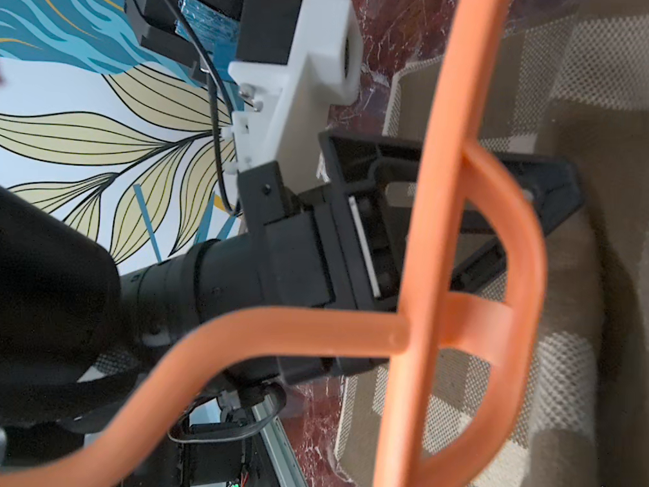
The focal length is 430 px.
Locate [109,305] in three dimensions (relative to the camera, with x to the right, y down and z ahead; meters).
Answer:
(-0.071, 0.020, 0.158)

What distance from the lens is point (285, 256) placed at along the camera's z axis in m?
0.15

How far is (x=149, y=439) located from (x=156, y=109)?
26.41 inches

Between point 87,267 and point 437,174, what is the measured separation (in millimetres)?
122

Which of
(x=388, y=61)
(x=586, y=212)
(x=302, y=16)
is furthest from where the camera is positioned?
(x=388, y=61)

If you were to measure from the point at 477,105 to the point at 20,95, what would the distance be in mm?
690

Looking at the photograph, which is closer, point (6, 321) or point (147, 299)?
point (6, 321)

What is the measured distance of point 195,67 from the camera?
52.0cm

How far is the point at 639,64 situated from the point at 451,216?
115 millimetres

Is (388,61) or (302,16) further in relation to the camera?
(388,61)

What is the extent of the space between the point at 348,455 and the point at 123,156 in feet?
1.74

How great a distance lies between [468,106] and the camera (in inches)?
2.62

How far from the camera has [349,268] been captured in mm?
134

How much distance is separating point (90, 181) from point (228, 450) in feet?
1.34

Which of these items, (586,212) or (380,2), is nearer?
(586,212)

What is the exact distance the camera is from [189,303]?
170 millimetres

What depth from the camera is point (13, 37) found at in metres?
0.59

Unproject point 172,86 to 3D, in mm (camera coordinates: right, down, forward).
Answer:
(-208, -203, 670)

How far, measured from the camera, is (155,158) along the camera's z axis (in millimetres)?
693

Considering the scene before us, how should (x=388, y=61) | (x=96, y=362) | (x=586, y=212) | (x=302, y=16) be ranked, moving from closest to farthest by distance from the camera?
(x=586, y=212), (x=96, y=362), (x=302, y=16), (x=388, y=61)

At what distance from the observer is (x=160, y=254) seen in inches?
29.12

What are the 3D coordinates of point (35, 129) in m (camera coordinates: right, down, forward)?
(-0.364, -0.133, 0.630)

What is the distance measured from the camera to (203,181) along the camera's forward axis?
0.73 meters
